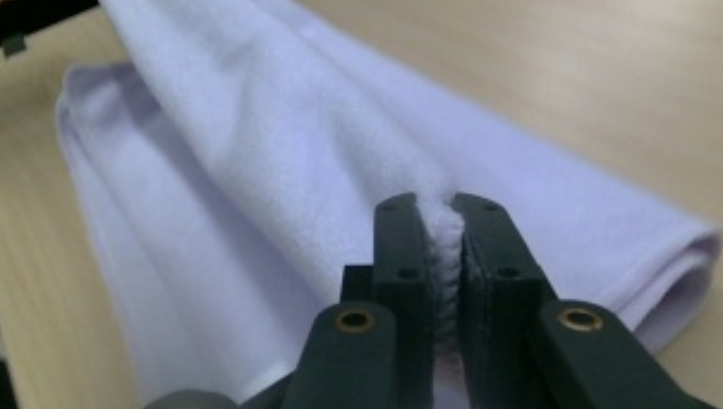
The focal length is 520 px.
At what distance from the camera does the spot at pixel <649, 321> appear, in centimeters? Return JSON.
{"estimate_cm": 18.6}
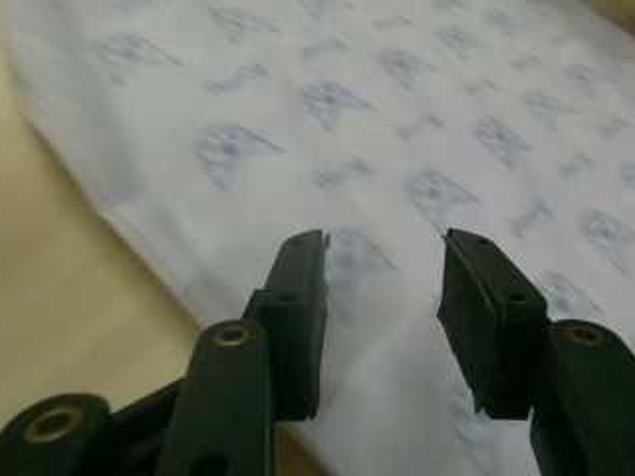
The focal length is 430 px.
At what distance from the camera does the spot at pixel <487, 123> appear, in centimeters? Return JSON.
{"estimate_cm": 21.1}
